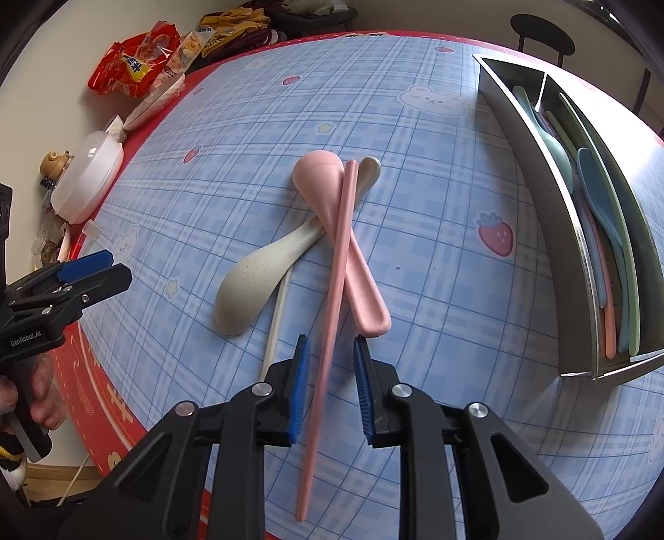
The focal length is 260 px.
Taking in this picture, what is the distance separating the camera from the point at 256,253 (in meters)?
0.154

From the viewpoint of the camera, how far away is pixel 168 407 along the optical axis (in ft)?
0.485

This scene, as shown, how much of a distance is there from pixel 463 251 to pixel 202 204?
0.218 m

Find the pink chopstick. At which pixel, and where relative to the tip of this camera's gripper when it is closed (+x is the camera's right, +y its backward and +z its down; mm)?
(333, 290), offset (0, 1, -29)

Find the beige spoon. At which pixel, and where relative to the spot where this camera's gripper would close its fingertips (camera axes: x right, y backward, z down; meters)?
[265, 274], offset (-0.039, -0.018, -0.037)

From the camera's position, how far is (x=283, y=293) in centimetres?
15.2

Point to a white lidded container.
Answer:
(89,179)

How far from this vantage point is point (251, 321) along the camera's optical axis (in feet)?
0.489

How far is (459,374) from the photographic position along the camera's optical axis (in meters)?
0.113

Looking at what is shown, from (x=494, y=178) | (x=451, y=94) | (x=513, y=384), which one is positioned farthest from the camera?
(x=451, y=94)

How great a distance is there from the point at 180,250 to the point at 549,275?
281 millimetres

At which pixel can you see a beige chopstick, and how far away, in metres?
(275, 324), 0.146 metres

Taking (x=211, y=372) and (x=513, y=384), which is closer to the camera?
(x=513, y=384)

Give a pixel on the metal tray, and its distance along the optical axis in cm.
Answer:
[535, 175], 11.9 cm

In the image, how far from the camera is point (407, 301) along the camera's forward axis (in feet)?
0.442

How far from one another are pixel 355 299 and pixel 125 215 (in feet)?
1.120

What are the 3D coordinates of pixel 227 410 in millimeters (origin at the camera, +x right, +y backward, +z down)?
(-31, -65, 40)

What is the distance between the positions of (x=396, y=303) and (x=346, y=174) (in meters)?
0.080

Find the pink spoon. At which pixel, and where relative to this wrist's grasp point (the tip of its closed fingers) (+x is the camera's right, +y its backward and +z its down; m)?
(333, 207), offset (0.000, -0.015, -0.076)

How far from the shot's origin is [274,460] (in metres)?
0.119

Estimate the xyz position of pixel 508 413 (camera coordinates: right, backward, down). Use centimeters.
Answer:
(9.5, -9.7, 7.3)

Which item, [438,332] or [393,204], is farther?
[393,204]

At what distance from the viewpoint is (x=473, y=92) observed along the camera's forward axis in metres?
0.184
